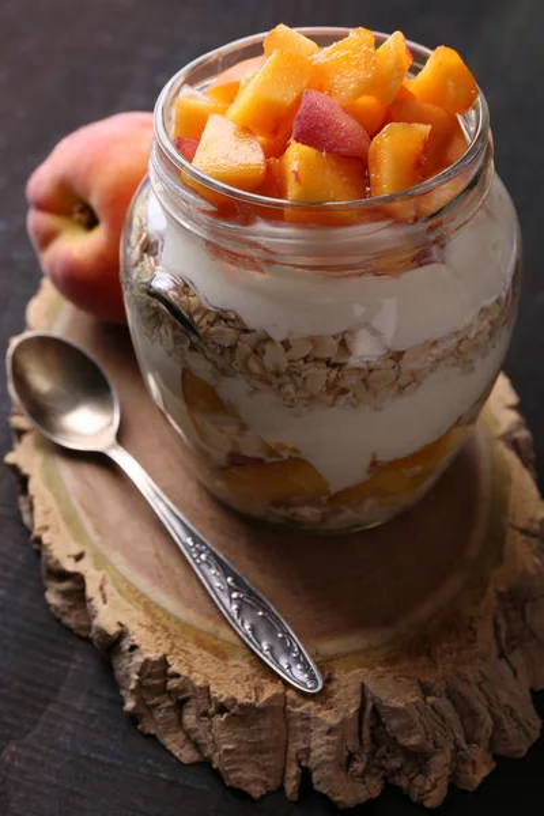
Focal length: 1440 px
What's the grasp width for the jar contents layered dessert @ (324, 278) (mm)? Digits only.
87
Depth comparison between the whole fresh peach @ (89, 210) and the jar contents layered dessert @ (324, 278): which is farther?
whole fresh peach
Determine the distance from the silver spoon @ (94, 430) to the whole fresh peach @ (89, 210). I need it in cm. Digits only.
6.7
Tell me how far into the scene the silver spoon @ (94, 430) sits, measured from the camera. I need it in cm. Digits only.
40.8
